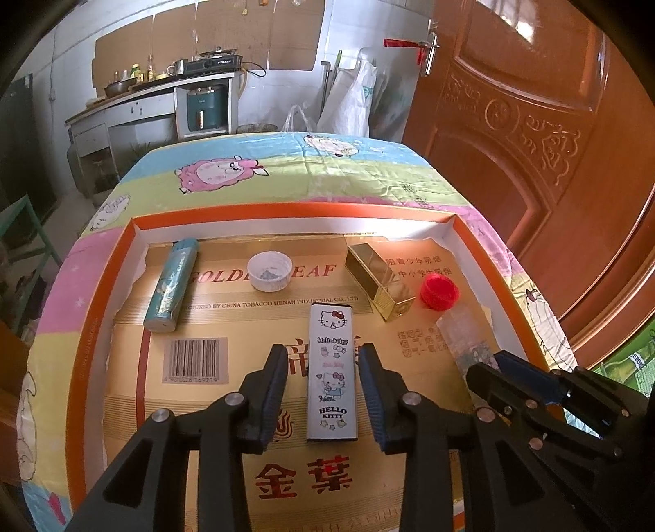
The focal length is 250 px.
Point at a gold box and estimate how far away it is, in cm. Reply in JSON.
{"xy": [385, 289], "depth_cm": 15.6}
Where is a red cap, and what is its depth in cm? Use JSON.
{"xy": [440, 292], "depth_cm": 17.8}
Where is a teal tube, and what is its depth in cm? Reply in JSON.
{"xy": [164, 305], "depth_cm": 13.1}
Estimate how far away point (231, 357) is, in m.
0.13
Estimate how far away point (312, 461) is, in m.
0.10
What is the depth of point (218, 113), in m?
1.14
